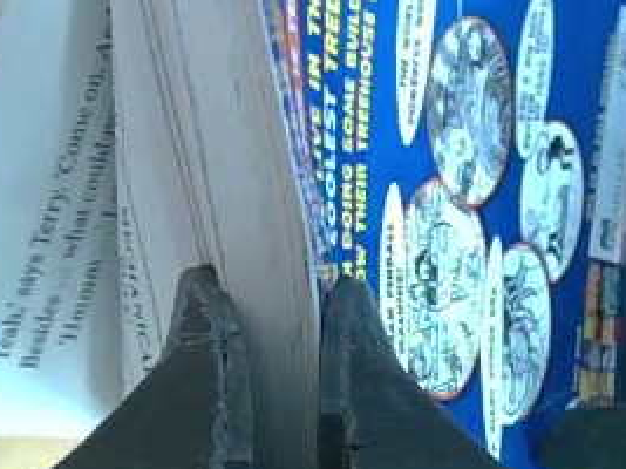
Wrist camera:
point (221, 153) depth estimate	131 mm.
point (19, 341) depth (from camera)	177 mm.
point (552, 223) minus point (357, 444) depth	162 mm.
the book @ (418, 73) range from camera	190 mm.
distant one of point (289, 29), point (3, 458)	Point (3, 458).
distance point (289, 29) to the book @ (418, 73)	42 mm.
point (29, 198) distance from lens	167 mm.
